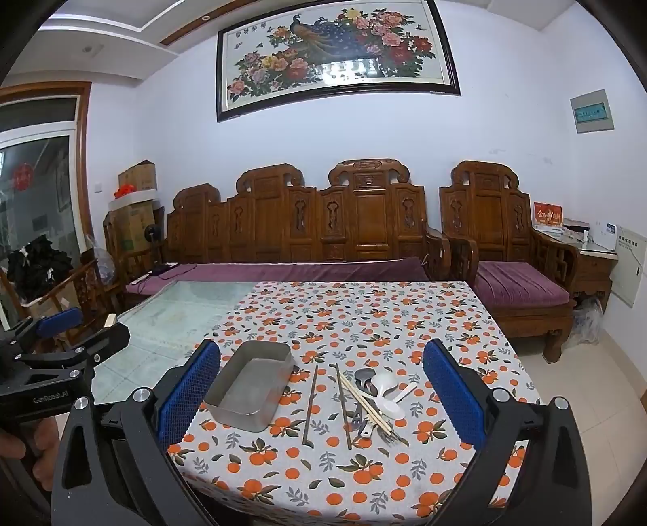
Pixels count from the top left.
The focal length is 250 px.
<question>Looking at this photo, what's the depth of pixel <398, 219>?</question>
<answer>~148.5 cm</answer>
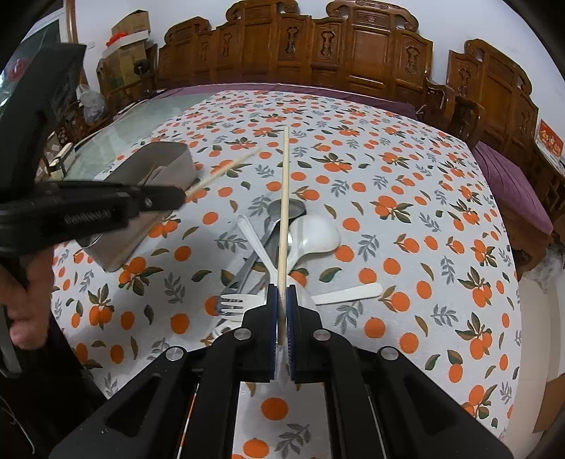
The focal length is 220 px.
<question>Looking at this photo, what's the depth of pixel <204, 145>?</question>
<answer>~37.8 cm</answer>
